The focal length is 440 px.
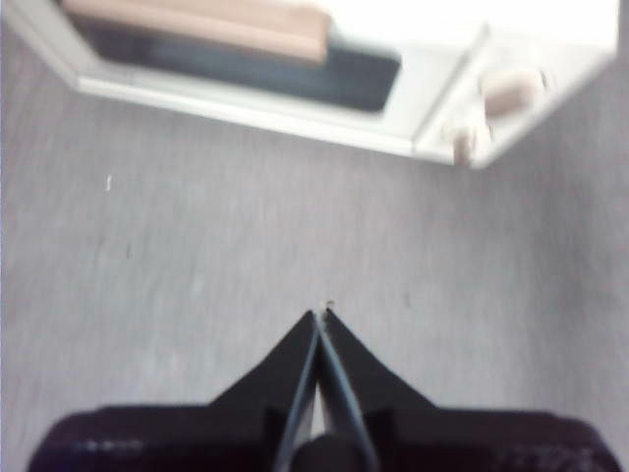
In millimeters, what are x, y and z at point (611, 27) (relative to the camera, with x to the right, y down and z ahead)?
(145, -104, 222)

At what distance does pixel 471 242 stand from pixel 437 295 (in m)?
0.060

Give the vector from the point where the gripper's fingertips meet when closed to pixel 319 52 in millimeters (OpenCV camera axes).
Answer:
(-1, -121, 98)

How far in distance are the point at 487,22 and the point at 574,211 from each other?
0.884 feet

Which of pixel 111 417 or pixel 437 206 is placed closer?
pixel 111 417

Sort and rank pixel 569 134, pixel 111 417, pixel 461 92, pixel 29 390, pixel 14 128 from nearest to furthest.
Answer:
1. pixel 111 417
2. pixel 461 92
3. pixel 29 390
4. pixel 14 128
5. pixel 569 134

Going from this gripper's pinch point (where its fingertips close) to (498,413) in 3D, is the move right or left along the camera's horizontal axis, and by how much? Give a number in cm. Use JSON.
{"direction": "right", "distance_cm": 2.3}

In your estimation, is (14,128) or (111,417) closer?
(111,417)

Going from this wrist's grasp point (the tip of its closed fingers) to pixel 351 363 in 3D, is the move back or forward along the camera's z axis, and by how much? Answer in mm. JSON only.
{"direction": "back", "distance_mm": 38}

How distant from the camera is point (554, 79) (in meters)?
0.254

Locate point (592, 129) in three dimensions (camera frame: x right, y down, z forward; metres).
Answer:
(0.267, -0.104, 0.440)

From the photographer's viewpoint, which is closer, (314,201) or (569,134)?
(314,201)

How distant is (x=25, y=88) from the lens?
40.5cm

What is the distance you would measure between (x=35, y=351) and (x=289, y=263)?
0.221 metres

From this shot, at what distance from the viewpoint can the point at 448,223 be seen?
16.25 inches

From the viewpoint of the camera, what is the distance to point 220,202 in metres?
0.401

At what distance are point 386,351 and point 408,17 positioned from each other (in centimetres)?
26.7

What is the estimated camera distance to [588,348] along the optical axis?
0.401 metres

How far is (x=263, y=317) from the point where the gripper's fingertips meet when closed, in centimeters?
26.1

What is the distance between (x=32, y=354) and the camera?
1.202 ft

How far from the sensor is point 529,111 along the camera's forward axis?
290 mm

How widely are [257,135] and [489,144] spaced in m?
0.204

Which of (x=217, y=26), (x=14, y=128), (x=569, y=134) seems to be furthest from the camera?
(x=569, y=134)

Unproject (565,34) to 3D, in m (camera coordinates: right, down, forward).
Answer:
(0.121, -0.099, 0.221)

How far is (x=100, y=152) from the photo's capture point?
1.312 feet

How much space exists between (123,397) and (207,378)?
0.226 ft

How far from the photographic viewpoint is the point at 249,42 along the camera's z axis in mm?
229
